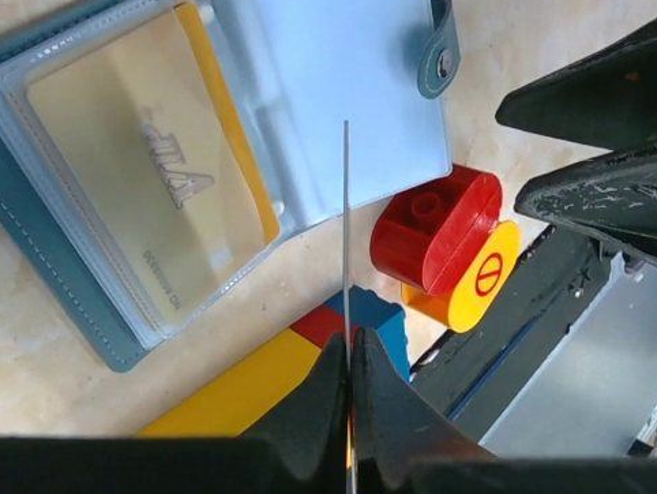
**Question:** Taking the tan-yellow card as the fixed target, in which direction, right or left, must the card holder at (18, 109) travel within the frame?
**Answer:** right

**Question:** Quick check: is the tan-yellow card too wide for fingers that open to 3.1 cm? Return a boolean.
**Answer:** true

